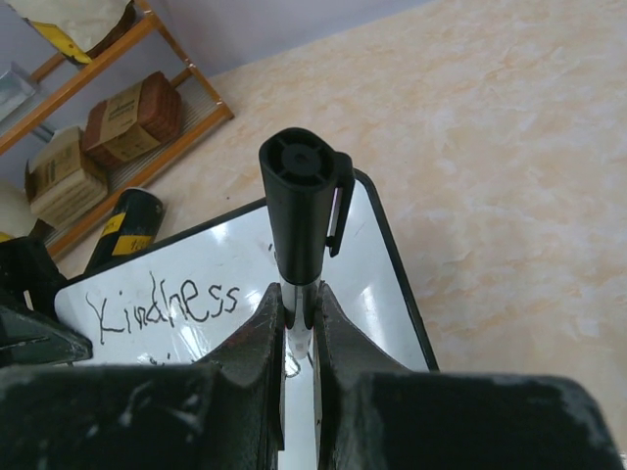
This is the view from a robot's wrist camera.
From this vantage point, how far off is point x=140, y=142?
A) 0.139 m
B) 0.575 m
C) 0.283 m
B) 0.575 m

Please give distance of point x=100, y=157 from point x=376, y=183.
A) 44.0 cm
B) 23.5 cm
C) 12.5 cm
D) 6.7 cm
A) 44.0 cm

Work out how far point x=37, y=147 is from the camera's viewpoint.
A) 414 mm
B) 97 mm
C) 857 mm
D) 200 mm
C) 857 mm

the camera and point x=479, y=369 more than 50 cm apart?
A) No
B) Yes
A) No

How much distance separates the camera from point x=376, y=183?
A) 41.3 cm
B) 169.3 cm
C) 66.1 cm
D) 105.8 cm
A) 41.3 cm

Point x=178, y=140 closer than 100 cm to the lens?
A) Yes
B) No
A) Yes

